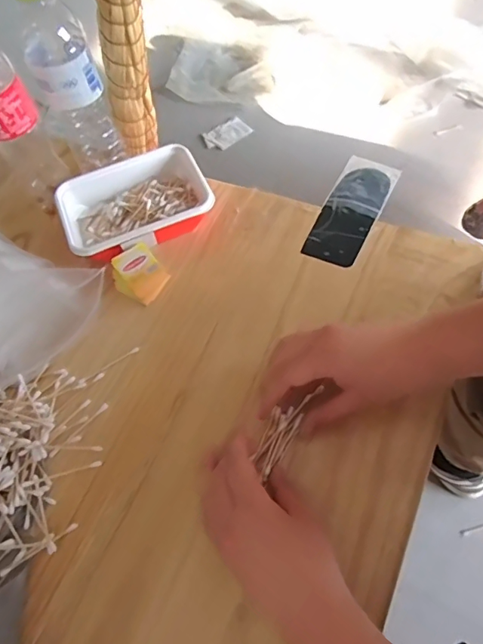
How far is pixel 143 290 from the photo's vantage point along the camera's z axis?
0.510m

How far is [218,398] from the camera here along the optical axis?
471 millimetres

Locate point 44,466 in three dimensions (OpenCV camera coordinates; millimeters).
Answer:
(-186, 137, 435)

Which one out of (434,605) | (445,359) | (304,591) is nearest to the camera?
(304,591)

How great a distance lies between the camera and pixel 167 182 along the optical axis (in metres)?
0.593

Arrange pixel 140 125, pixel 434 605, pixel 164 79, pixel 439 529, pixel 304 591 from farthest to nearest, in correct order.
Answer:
pixel 164 79
pixel 439 529
pixel 434 605
pixel 140 125
pixel 304 591

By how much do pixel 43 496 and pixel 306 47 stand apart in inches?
58.77

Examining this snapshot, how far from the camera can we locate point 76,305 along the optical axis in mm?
505

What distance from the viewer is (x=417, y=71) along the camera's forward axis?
1410 millimetres

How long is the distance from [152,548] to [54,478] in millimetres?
115

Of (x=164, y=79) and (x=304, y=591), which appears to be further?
(x=164, y=79)

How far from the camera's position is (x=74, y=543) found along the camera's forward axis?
402mm

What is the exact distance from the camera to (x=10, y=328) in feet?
1.611

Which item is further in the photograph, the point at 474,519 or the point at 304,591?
the point at 474,519

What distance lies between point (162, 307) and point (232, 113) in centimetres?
104.8

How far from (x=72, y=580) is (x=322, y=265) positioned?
1.288ft

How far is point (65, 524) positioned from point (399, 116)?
1.355 metres

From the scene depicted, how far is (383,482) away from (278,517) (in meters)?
0.119

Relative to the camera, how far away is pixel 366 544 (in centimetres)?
38.0

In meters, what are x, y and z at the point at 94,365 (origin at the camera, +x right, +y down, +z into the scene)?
(-0.153, 0.045, 0.486)

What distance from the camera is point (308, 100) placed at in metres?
1.417

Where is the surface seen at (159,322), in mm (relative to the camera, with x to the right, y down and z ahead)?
(-88, 1, 505)

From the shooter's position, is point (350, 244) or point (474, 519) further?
point (474, 519)
